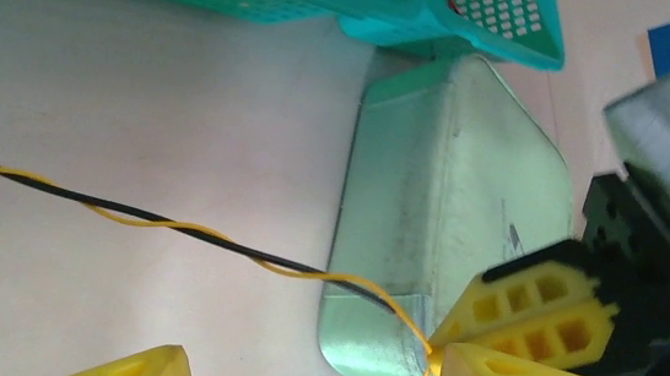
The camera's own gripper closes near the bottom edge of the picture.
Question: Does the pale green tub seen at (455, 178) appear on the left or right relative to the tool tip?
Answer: right

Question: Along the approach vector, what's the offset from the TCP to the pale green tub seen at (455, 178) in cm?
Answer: 22.7

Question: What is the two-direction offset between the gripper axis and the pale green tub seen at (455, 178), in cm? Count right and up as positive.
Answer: (9.6, -6.1)

